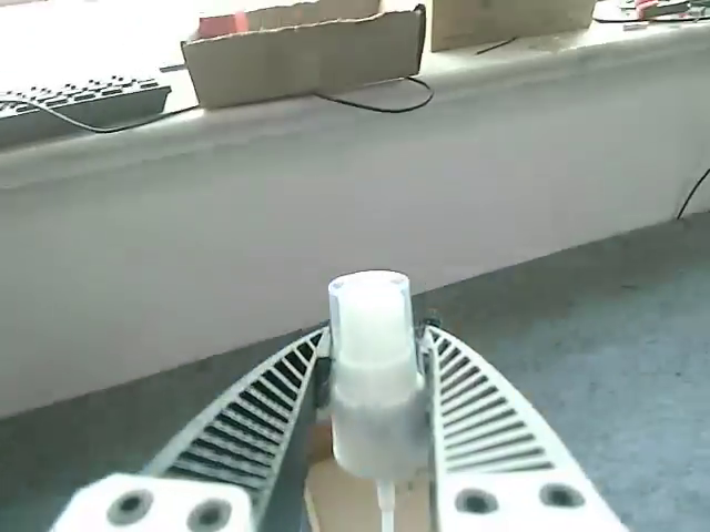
how far away is the surface at (504, 450) from the camera in this shot
(Unit: millimetres)

87 millimeters

How far does the camera sit from the surface at (344, 30), in millimetres?

372 millimeters

what depth is the surface at (435, 142) at
(Unit: millimetres)

505 millimeters

what depth is the surface at (305, 99) at
(Unit: millimetres)

407 millimeters

